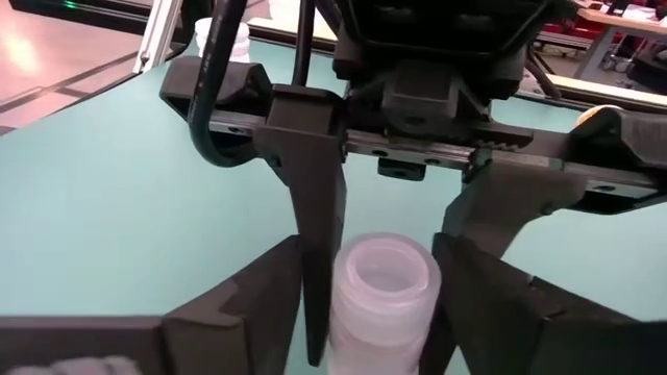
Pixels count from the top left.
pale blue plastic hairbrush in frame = No
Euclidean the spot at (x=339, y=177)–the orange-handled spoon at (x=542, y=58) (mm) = Not found
